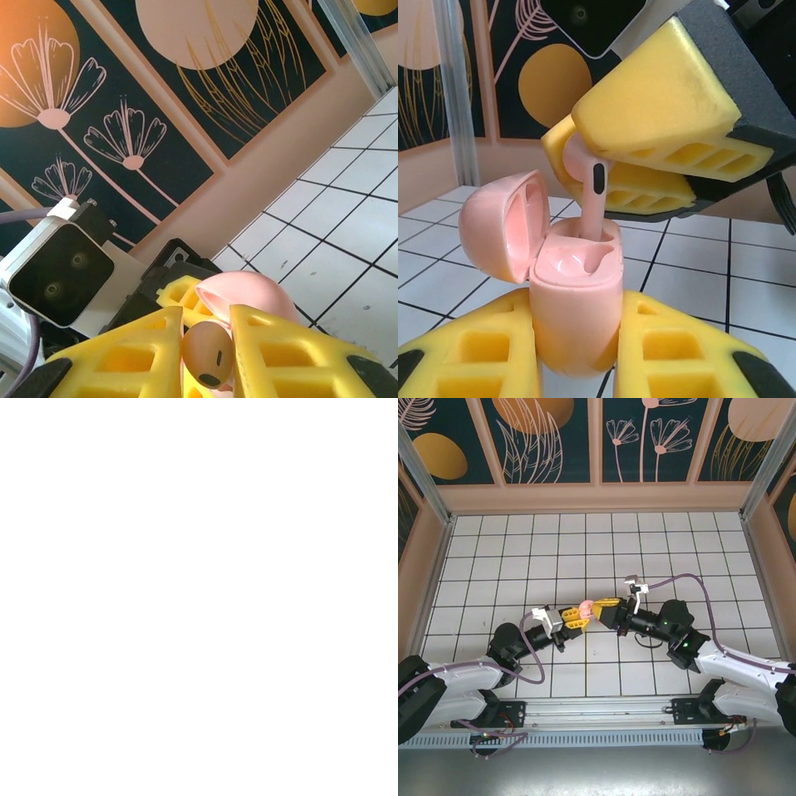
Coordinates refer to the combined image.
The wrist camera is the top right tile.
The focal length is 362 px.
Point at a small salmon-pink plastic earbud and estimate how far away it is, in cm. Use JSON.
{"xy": [593, 199], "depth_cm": 9.3}
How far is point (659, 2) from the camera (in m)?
0.16
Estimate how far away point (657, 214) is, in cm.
14.3
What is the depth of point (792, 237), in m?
0.56
